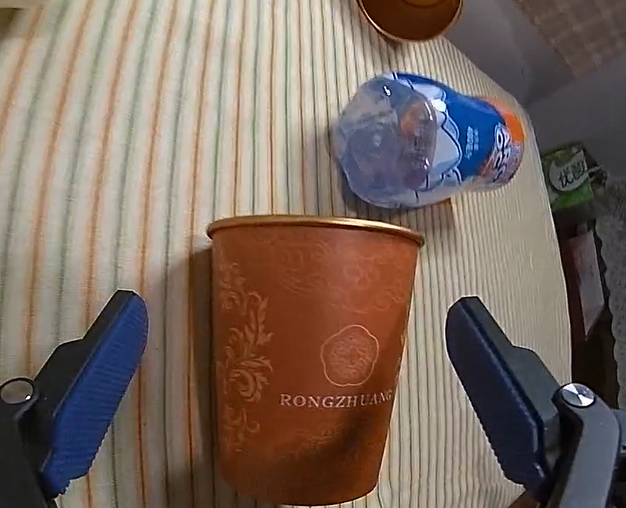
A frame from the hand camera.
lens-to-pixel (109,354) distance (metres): 0.092
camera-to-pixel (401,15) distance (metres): 0.287
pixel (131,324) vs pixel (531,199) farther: pixel (531,199)
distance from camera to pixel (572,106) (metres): 0.616
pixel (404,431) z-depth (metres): 0.229
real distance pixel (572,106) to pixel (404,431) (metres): 0.617
